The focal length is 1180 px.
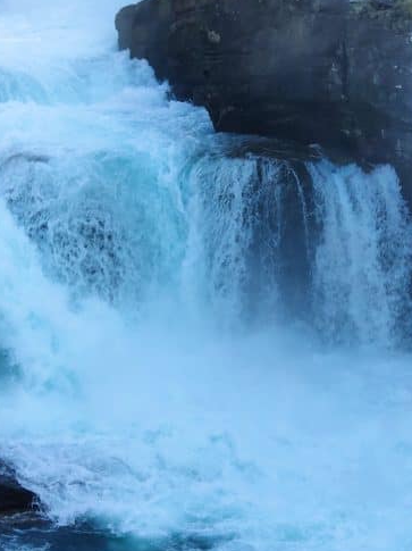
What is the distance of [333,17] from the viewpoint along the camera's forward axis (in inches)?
889

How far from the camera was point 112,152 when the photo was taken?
71.5 feet

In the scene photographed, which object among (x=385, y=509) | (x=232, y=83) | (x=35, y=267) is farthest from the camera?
(x=232, y=83)

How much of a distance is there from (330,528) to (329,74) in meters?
10.5

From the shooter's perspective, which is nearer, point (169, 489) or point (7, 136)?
point (169, 489)

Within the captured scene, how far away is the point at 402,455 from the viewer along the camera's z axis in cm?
1719

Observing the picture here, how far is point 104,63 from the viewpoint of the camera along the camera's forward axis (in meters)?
26.1

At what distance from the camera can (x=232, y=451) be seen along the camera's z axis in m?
17.1

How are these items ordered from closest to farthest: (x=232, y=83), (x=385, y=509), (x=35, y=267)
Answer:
(x=385, y=509) → (x=35, y=267) → (x=232, y=83)

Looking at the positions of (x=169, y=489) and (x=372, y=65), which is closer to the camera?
(x=169, y=489)

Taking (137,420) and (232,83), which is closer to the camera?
(137,420)

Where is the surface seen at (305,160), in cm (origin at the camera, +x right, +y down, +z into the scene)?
(187, -214, 2194)

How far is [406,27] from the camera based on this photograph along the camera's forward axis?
21.5 m

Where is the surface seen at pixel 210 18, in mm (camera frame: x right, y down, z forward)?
(96, -5297, 24306)

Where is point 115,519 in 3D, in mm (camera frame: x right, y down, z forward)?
(-1157, 3119, 15156)

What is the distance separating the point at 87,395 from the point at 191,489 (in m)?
3.33

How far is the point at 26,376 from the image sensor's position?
18.9m

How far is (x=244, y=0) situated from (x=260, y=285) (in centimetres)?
608

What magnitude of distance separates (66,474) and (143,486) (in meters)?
1.07

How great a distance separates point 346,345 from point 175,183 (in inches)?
174

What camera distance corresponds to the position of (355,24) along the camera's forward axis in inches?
875

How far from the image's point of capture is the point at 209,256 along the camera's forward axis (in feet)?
70.4

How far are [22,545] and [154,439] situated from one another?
319 centimetres
